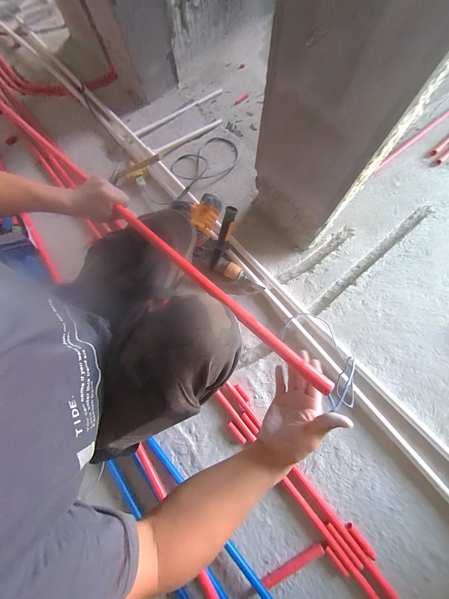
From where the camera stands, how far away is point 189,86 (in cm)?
156.2

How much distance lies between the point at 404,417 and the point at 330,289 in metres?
0.457

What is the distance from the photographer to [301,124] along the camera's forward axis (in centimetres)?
48.7

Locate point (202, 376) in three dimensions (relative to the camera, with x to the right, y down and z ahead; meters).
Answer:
(-0.032, 0.111, 0.293)

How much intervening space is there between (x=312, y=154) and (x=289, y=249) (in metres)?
0.338

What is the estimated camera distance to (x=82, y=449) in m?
0.232

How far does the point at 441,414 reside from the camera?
24.92 inches

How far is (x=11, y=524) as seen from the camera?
0.145 metres

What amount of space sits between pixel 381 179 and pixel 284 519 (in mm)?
1269

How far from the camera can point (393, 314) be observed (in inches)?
28.26

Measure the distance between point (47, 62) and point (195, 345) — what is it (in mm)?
1881

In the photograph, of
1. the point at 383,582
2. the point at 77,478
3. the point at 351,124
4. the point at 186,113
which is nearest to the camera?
the point at 77,478

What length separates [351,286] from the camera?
75.7 cm

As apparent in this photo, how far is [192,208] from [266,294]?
1.365ft

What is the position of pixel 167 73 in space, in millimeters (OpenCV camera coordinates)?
(-299, -1176, 1055)

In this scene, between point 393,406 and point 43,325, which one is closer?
point 43,325

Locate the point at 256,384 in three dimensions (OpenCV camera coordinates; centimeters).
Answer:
(10.4, 28.1, 66.8)

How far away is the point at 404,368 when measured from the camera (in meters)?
0.671

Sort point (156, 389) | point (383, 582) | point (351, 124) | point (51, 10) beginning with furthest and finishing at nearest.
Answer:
point (51, 10), point (383, 582), point (351, 124), point (156, 389)

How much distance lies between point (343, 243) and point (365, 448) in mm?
701

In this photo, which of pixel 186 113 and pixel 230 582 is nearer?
pixel 230 582

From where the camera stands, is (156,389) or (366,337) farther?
(366,337)

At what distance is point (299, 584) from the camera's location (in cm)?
53.9
